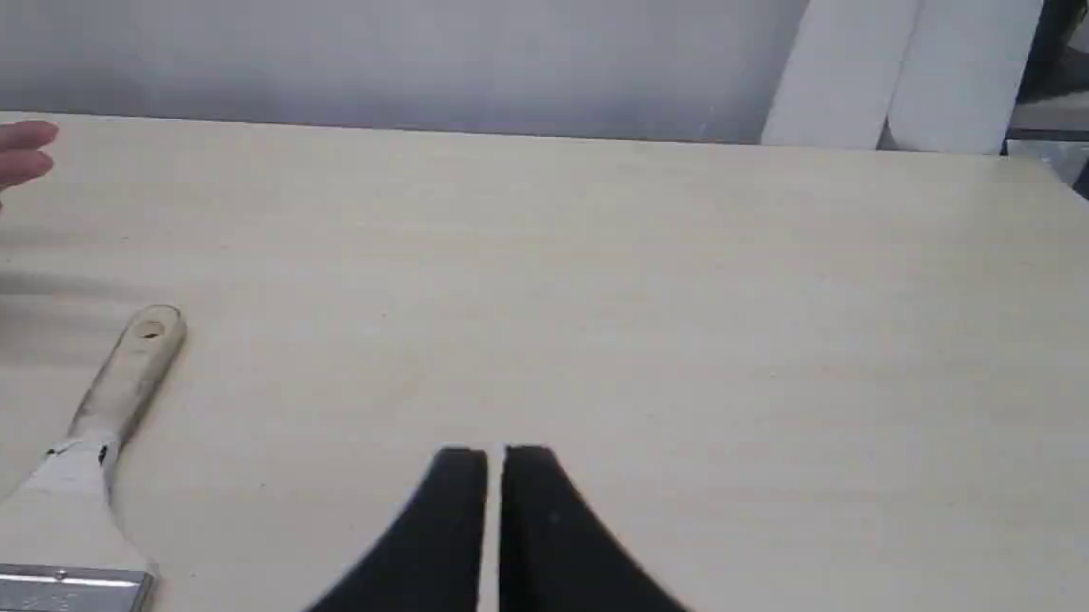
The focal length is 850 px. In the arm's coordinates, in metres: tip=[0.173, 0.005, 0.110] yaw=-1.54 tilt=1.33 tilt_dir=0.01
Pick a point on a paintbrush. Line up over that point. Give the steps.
Paintbrush: at (12, 593)
Where the gripper would land: below the picture
Offset right in the picture ≈ -0.152 m
Offset up in the picture ≈ 0.102 m
Picture right, in the arm's axes = (cos(yaw), sin(yaw)) = (cos(-1.54), sin(-1.54)) = (0.031, -1.000)
Picture up, in the arm's axes = (-sin(yaw), cos(yaw)) = (1.000, 0.031)
Move = offset right × picture right + offset up × picture up = -0.152 × (0.031, -1.000) + 0.102 × (1.000, 0.031) = (0.097, 0.155) m
New position = tip + move = (0.173, 0.005) + (0.097, 0.155) = (0.270, 0.160) m
Distance to move = √(0.097² + 0.155²) = 0.183 m
Lined up before the move (within 0.02 m)? 0.183 ≥ 0.02, so no
